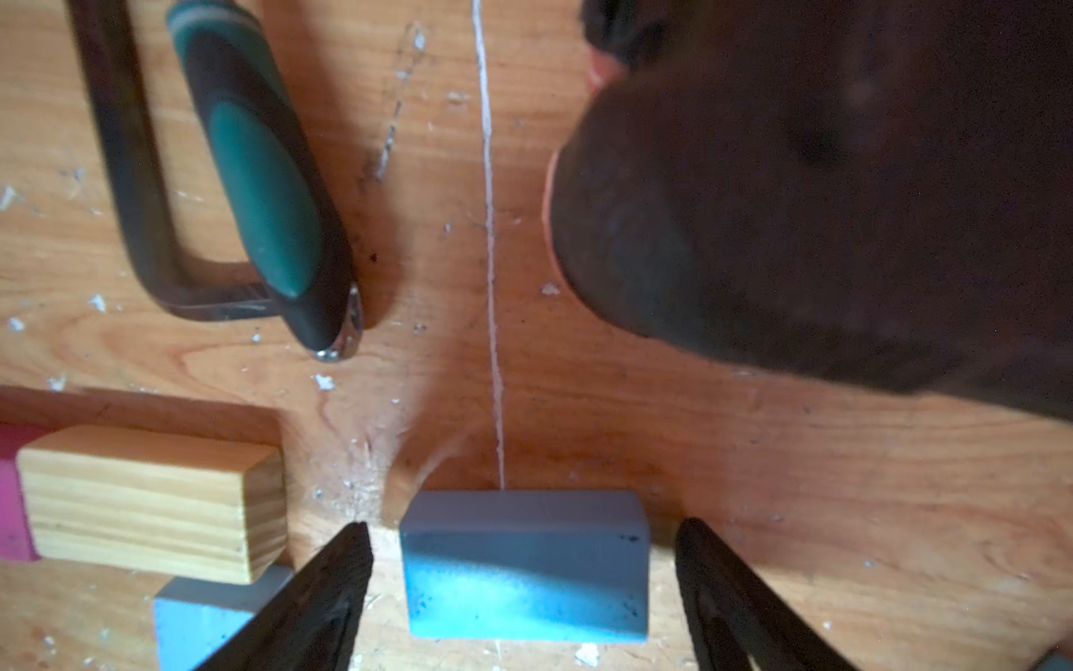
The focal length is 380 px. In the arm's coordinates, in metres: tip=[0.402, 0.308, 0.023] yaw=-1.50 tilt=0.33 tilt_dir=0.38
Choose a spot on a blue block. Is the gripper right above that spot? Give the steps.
Blue block: pixel (521, 566)
Spot straight below the gripper: (527, 542)
Gap right in the picture ≈ 0.000 m
Gap up in the picture ≈ 0.001 m
Picture right, in the arm's axes = (cos(yaw), sin(yaw)) = (cos(-1.50), sin(-1.50)) = (0.071, -0.997)
Picture up, in the arm's axes = (-sin(yaw), cos(yaw)) = (0.997, 0.071)
Move = gap right × picture right + gap up × picture up = 0.000 × (0.071, -0.997) + 0.001 × (0.997, 0.071) = (0.001, 0.000) m
Target = tip + move = (0.402, 0.308) + (0.001, 0.000) = (0.403, 0.308) m
Distance to move = √(0.001² + 0.000²) = 0.001 m
Lined up (within 0.02 m)? 0.001 < 0.02, so yes
